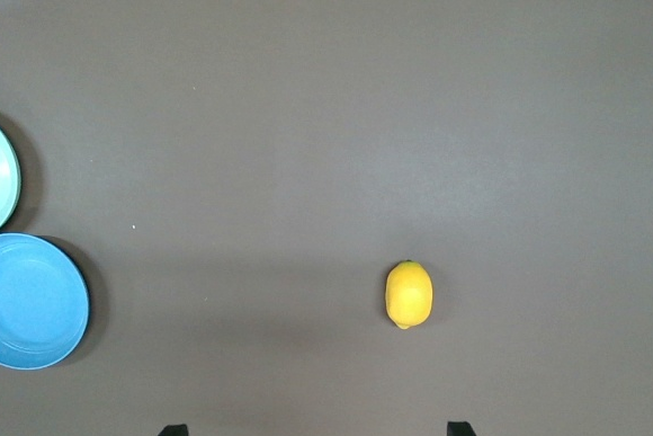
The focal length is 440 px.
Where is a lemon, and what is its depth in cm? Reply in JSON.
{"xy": [408, 292], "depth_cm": 55.5}
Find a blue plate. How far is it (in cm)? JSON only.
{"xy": [35, 290], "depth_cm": 62.7}
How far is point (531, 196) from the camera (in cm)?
59.1
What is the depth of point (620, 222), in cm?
59.1
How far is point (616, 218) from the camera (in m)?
0.59
